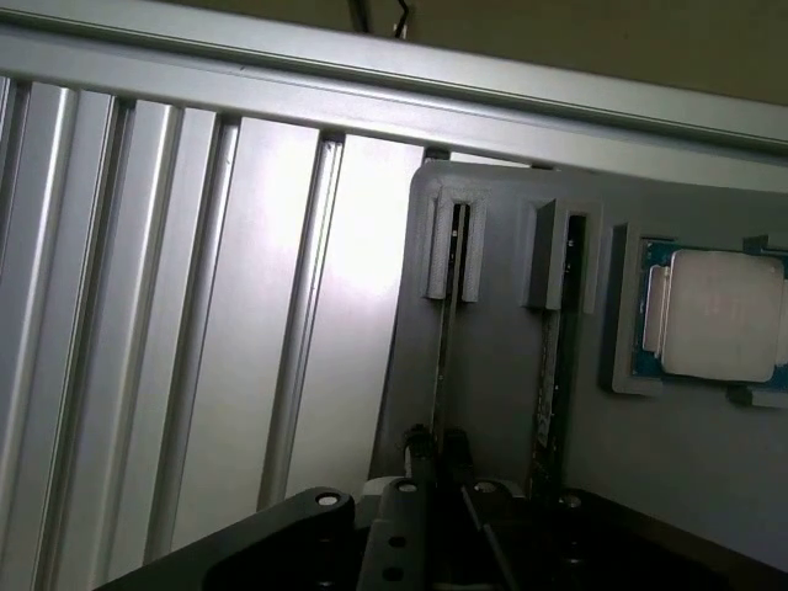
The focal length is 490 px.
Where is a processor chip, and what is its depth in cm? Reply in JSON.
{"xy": [720, 314], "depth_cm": 15.5}
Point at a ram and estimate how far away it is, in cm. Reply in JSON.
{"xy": [446, 344], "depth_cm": 16.5}
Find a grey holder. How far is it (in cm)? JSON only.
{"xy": [494, 309], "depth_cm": 17.0}
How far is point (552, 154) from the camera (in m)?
0.177
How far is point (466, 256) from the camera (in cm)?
15.2
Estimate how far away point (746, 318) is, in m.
0.155
